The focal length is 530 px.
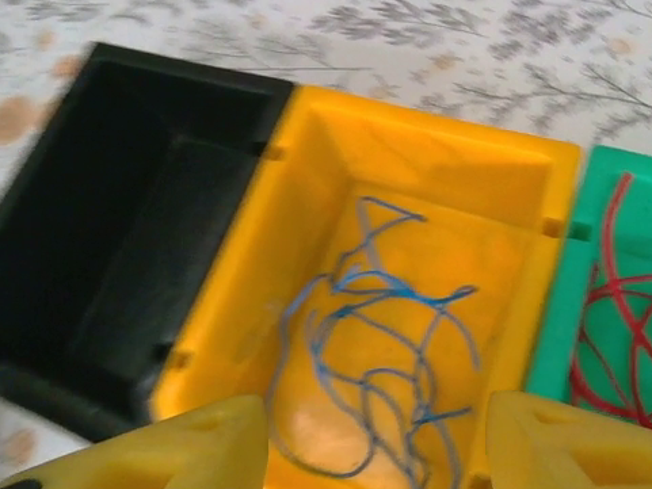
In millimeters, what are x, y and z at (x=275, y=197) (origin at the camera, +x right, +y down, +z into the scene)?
(-20, -20, 218)

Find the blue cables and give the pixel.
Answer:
(399,340)

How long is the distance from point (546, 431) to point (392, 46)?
28.3cm

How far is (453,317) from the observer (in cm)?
25.3

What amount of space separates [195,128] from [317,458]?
189 millimetres

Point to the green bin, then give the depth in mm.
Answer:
(563, 340), 166 mm

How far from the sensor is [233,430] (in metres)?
0.079

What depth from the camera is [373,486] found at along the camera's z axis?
0.242 m

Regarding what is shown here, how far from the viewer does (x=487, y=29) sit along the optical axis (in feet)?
0.984

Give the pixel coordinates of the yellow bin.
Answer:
(529, 182)

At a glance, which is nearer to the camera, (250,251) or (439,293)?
(250,251)

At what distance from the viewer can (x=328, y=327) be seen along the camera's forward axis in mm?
269

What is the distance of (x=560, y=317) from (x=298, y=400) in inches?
5.45

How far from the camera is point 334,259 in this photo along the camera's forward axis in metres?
0.278

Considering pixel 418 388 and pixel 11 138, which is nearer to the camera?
pixel 418 388

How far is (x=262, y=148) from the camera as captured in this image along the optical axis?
8.76 inches

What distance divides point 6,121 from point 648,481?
432 millimetres

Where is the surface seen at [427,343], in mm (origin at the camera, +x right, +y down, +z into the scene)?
(49, 47, 253)

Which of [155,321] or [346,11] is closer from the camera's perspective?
[155,321]

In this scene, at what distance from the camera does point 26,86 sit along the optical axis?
0.391 metres
